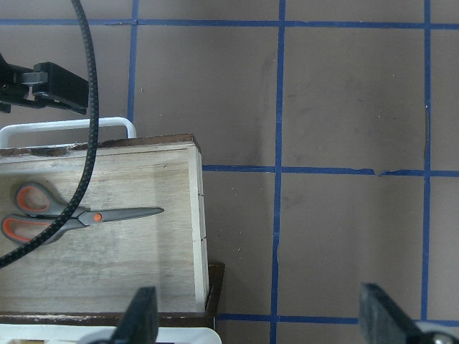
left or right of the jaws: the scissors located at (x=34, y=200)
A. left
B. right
A. left
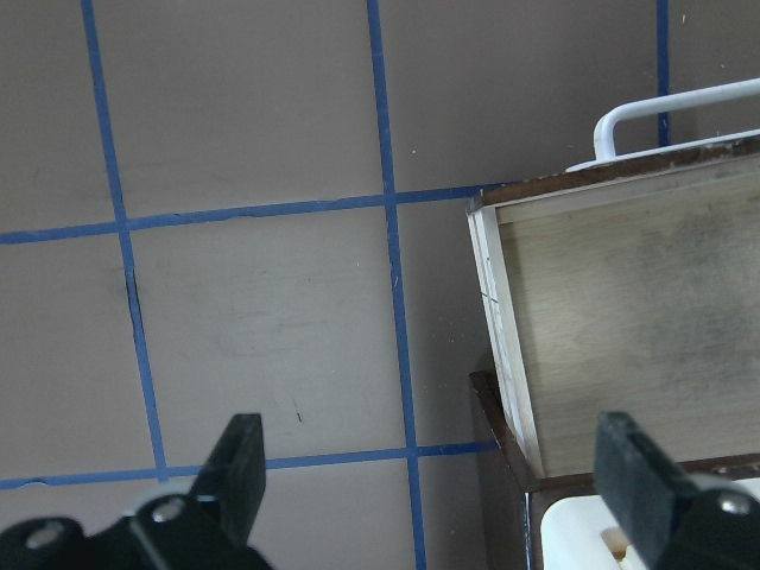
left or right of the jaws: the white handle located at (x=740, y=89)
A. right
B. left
A. right
